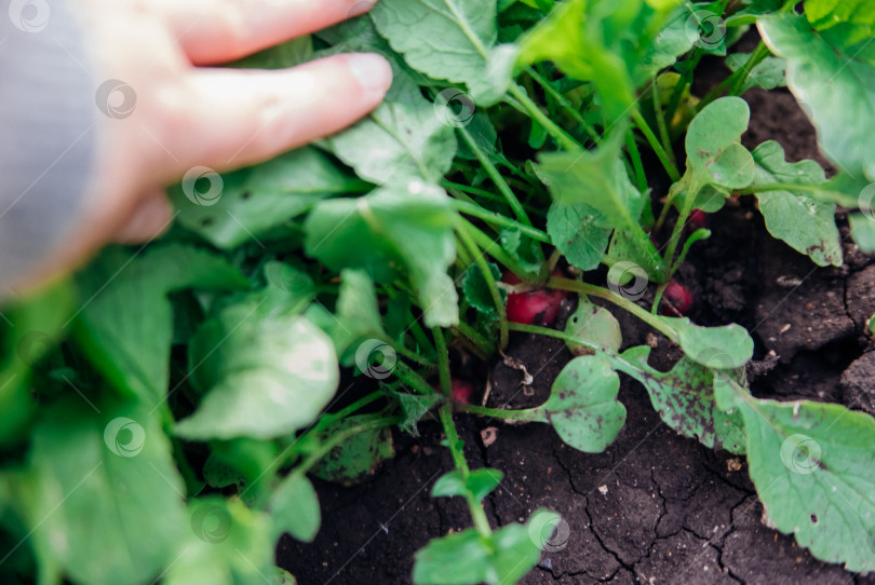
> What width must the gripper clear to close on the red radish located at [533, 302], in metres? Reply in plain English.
Width-wise, the red radish located at [533, 302] comes in at 0.024 m.
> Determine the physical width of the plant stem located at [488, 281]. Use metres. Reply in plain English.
The real width of the plant stem located at [488, 281] is roughly 0.004 m.
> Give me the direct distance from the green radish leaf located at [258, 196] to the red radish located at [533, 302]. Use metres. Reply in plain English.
Going straight from the green radish leaf located at [258, 196] to the red radish located at [533, 302] covers 0.125 m.
